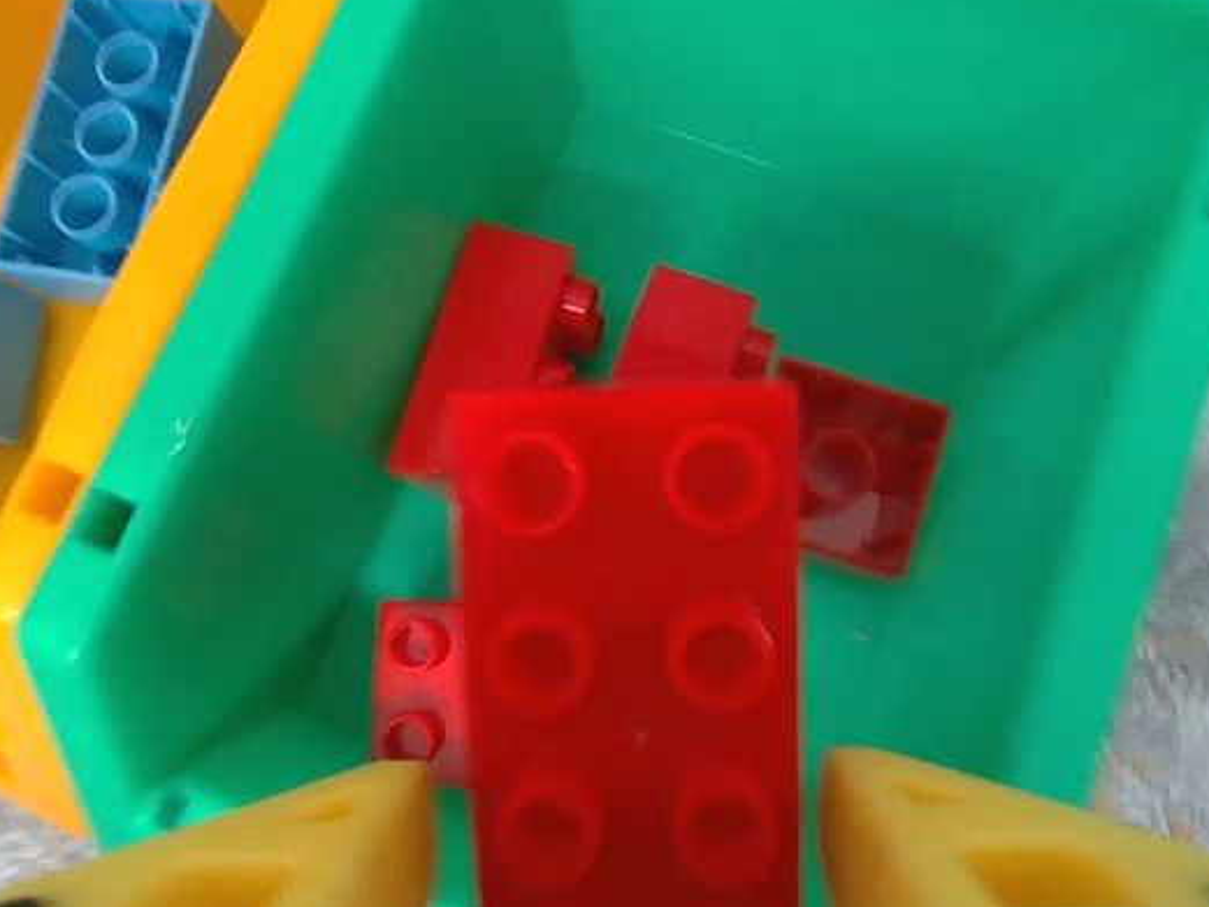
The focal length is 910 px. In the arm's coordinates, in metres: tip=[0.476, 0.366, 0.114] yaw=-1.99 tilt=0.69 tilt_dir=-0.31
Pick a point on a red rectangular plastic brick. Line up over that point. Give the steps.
Red rectangular plastic brick: pixel (630, 513)
Going straight down, the gripper lands at: (626, 798)
Offset right in the image ≈ 0.003 m
Offset up in the image ≈ 0.025 m
Image right, in the arm's axes = (cos(yaw), sin(yaw)) = (cos(-1.99), sin(-1.99)) = (-0.407, -0.913)
Image up, in the arm's axes = (-sin(yaw), cos(yaw)) = (0.913, -0.407)
Move = offset right × image right + offset up × image up = 0.003 × (-0.407, -0.913) + 0.025 × (0.913, -0.407) = (0.022, -0.013) m
New position = tip + move = (0.476, 0.366) + (0.022, -0.013) = (0.498, 0.353) m
Length of the move = √(0.022² + (-0.013)²) = 0.026 m
Lined up to begin with (within 0.02 m)? 0.026 ≥ 0.02, so no
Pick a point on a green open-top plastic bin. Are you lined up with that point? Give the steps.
Green open-top plastic bin: pixel (975, 131)
Going straight down, the gripper lands at: (626, 798)
Offset right in the image ≈ 0.055 m
Offset up in the image ≈ 0.097 m
Image right, in the arm's axes = (cos(yaw), sin(yaw)) = (cos(-1.99), sin(-1.99)) = (-0.407, -0.913)
Image up, in the arm's axes = (-sin(yaw), cos(yaw)) = (0.913, -0.407)
Move = offset right × image right + offset up × image up = 0.055 × (-0.407, -0.913) + 0.097 × (0.913, -0.407) = (0.066, -0.090) m
New position = tip + move = (0.476, 0.366) + (0.066, -0.090) = (0.542, 0.276) m
Length of the move = √(0.066² + (-0.090)²) = 0.112 m
Lined up (within 0.02 m)? 0.112 ≥ 0.02, so no
